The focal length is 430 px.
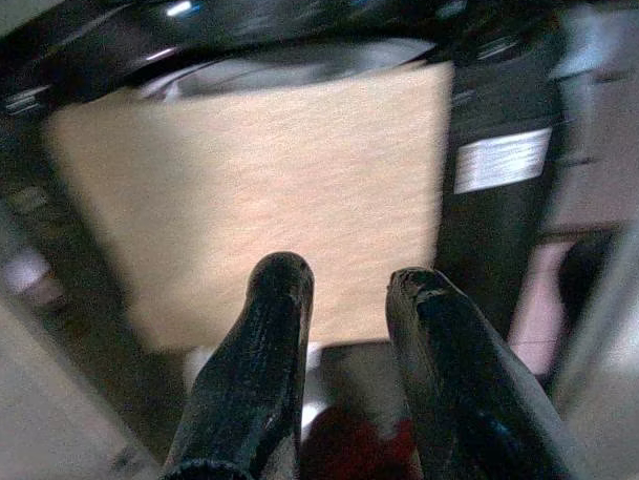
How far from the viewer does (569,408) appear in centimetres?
52.4

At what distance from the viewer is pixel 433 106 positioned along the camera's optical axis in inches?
13.13

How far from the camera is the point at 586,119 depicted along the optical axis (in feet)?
1.14

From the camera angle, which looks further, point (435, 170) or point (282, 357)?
point (435, 170)

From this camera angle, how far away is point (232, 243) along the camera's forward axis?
404 mm

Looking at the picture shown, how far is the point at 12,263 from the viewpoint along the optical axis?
0.45 metres

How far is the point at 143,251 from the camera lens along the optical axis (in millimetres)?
415

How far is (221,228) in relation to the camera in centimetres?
39.6

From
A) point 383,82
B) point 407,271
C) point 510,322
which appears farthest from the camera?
point 510,322

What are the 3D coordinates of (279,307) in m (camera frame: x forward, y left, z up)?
(0.073, 0.007, -0.012)

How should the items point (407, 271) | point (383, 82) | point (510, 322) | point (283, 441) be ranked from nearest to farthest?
point (283, 441)
point (407, 271)
point (383, 82)
point (510, 322)

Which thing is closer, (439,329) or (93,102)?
(439,329)

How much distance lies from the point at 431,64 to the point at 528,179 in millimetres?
135

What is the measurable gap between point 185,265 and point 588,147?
0.38m

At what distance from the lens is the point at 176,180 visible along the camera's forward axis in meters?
0.38

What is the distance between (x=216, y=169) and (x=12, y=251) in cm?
25.5

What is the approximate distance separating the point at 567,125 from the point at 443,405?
1.189ft

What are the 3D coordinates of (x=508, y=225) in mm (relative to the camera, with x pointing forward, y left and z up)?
(398, -178, 14)

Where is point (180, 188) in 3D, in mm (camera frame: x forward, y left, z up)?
(380, 125, 47)

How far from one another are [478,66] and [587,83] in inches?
3.56

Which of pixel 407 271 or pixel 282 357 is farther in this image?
pixel 407 271

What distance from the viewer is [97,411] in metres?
0.58

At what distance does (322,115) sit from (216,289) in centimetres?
20.9
